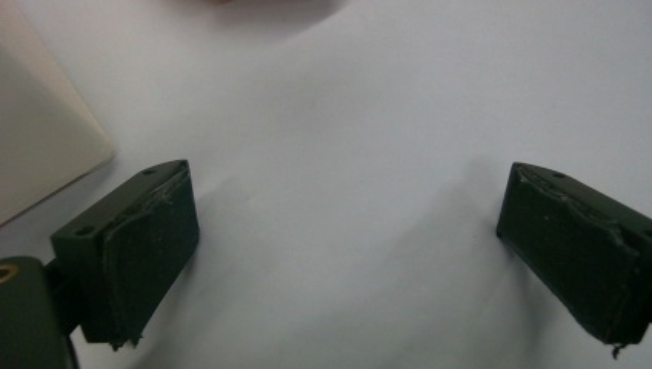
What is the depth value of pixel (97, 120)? approx. 11.2cm
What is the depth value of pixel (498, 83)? approx. 12.4cm
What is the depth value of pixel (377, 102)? approx. 11.9cm
